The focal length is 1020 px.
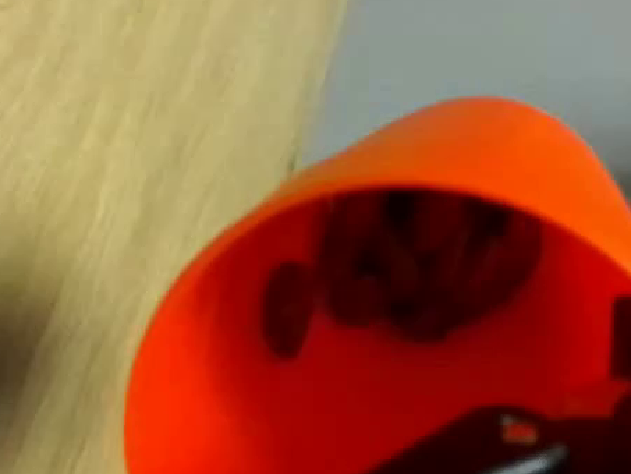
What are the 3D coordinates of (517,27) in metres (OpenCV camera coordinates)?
(0.187, -0.194, 0.933)

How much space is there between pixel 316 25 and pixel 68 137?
241mm

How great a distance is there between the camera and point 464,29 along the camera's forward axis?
949 mm

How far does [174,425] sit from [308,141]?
42.3 centimetres

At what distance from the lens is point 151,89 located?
1.352ft

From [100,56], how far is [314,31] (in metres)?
0.212

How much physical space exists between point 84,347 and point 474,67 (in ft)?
2.043

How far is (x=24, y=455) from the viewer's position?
14.02 inches

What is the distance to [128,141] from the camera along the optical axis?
1.311 ft

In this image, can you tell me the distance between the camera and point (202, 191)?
46.3 centimetres

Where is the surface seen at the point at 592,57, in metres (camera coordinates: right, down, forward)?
(0.248, -0.161, 0.897)

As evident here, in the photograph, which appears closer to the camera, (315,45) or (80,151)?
(80,151)

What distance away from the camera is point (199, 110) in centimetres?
45.2

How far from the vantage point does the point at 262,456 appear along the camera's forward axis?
183 mm

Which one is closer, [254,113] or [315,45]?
[254,113]

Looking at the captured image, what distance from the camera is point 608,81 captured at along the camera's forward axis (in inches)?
34.82

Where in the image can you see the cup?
(527, 151)

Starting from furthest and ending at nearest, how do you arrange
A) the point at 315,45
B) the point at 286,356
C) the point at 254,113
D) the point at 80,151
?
1. the point at 315,45
2. the point at 254,113
3. the point at 80,151
4. the point at 286,356
